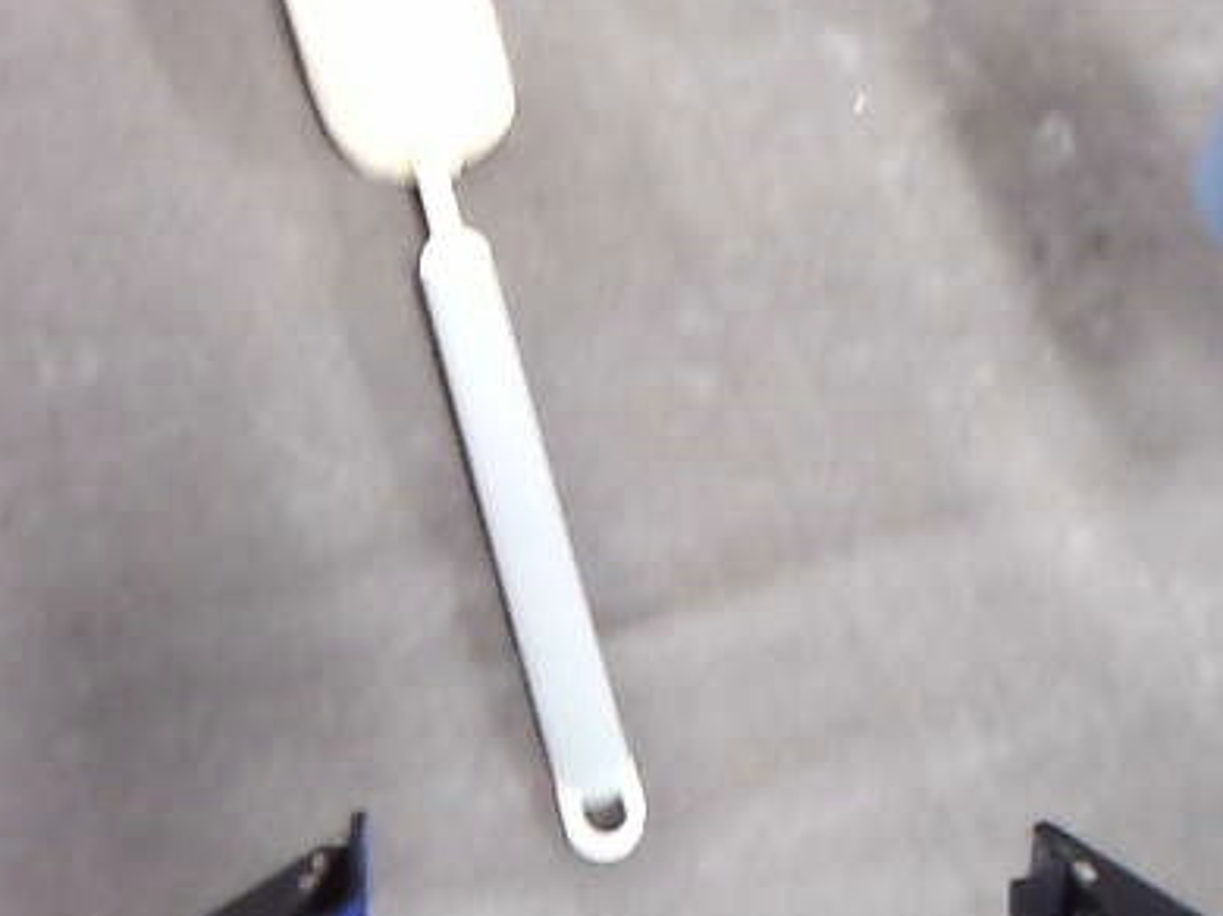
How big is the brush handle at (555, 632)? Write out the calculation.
Physical size ≈ 17.4 cm
Edges: (447, 218), (615, 858)
Size in pixels = √((615 - 447)² + (858 - 218)²) = 662 px
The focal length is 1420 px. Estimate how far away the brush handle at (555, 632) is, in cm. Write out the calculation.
Distance = focal length · physical size / size in pixels = 1420 · 17.4 / 662 = 37.3 cm
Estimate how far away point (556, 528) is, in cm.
35.5
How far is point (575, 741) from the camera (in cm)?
34.5
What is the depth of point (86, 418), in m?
0.354
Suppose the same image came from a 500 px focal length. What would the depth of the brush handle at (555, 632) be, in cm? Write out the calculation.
Distance = focal length · physical size / size in pixels = 500 · 17.4 / 662 = 13.1 cm
